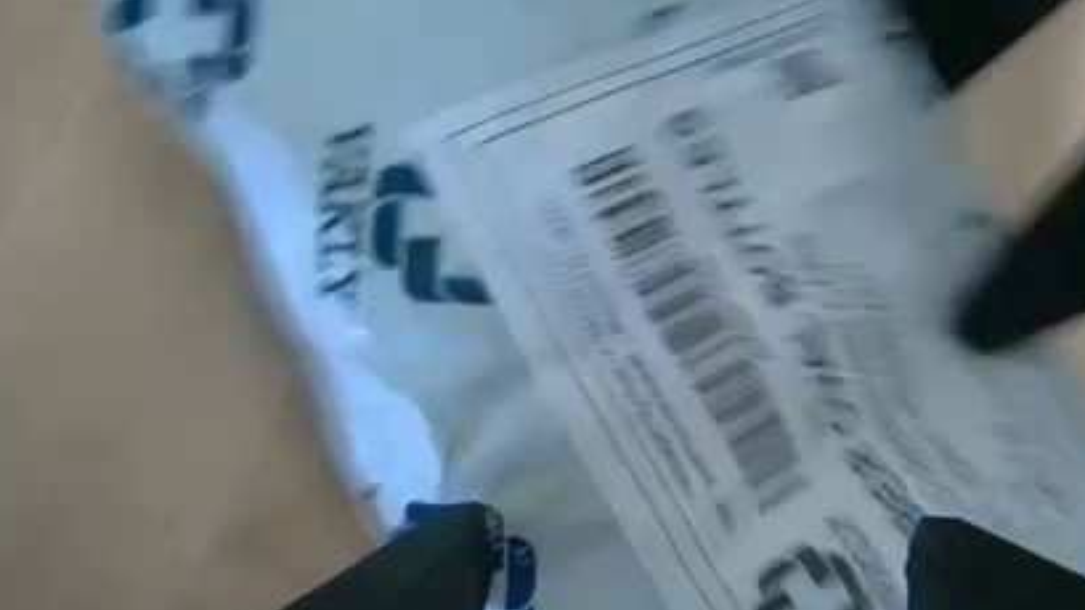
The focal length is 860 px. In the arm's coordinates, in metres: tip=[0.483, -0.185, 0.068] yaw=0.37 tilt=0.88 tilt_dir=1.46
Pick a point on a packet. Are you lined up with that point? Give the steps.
Packet: at (688, 364)
Spot straight below the gripper: (646, 564)
Error right in the picture ~ 0.005 m
Error up in the picture ~ 0.028 m
Picture right, in the arm's axes = (cos(yaw), sin(yaw)) = (cos(0.37), sin(0.37)) = (0.932, 0.362)
Picture up, in the arm's axes = (-sin(yaw), cos(yaw)) = (-0.362, 0.932)
Move = error right * picture right + error up * picture up = 0.005 * (0.932, 0.362) + 0.028 * (-0.362, 0.932) = (-0.005, 0.028) m
Goal = tip + move = (0.483, -0.185) + (-0.005, 0.028) = (0.478, -0.157) m
Length of the move = sqrt((-0.005)**2 + 0.028**2) = 0.028 m
Lined up (within 0.02 m)? 0.028 >= 0.02, so no
